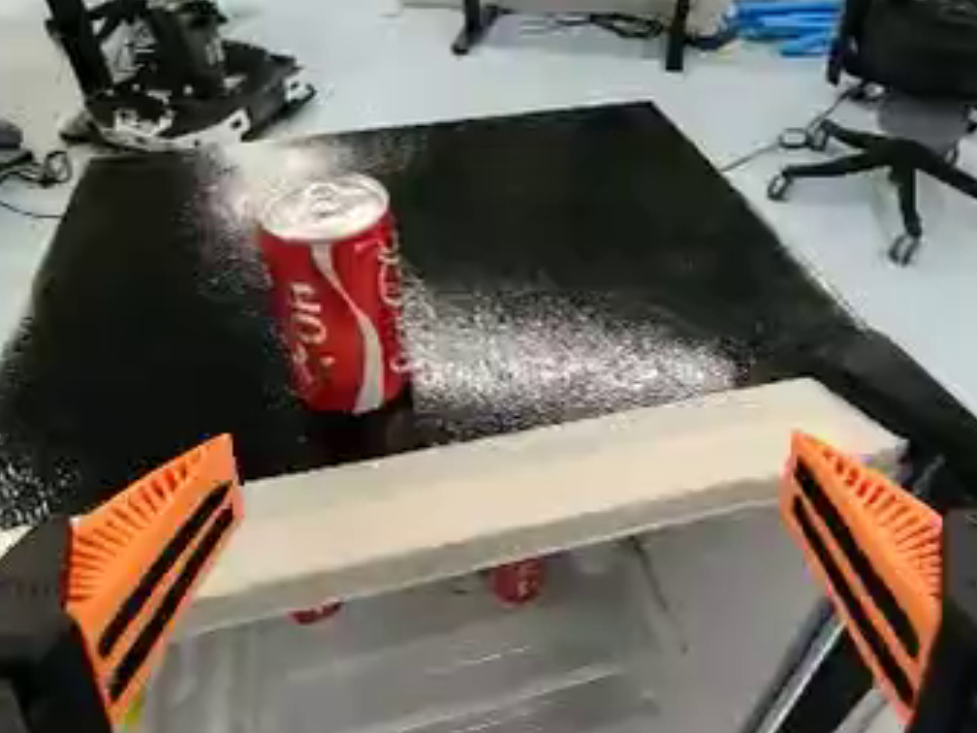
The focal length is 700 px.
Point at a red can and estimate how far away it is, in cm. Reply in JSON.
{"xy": [324, 234], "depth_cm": 27.7}
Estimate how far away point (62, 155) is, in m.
2.179
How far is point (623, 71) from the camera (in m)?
2.733
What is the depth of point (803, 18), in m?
2.902
